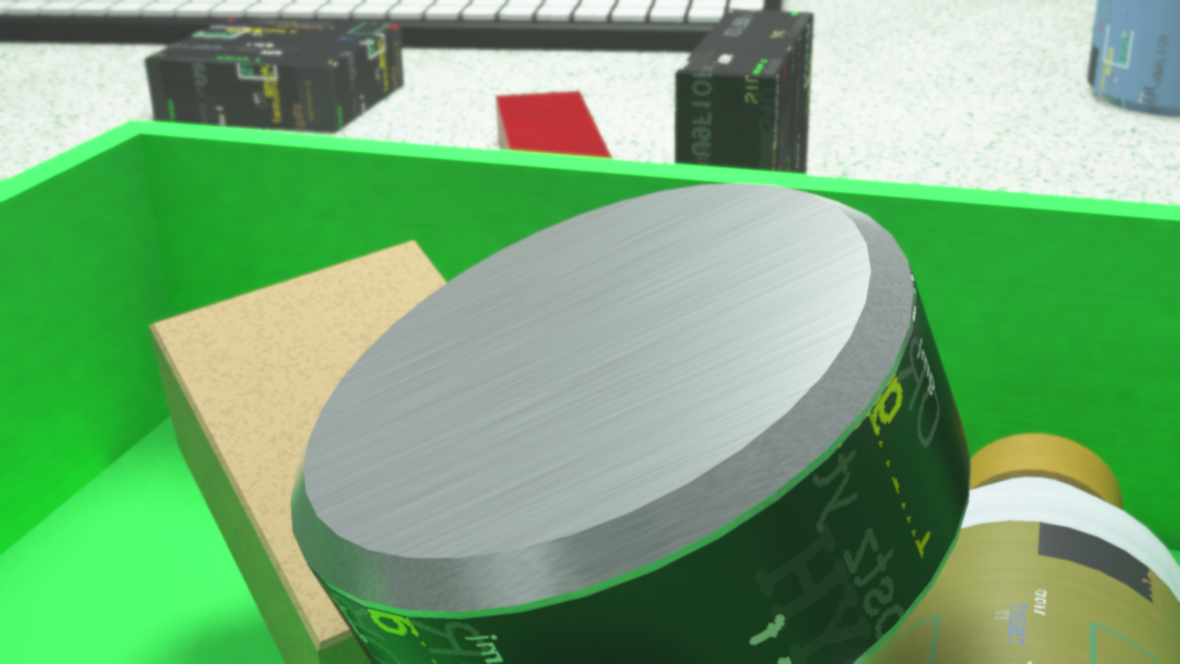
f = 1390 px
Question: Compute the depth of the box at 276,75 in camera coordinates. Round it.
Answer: 57 centimeters

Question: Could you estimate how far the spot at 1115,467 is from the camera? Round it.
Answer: 28 centimeters

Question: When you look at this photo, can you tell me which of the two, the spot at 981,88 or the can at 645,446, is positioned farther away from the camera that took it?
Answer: the spot at 981,88

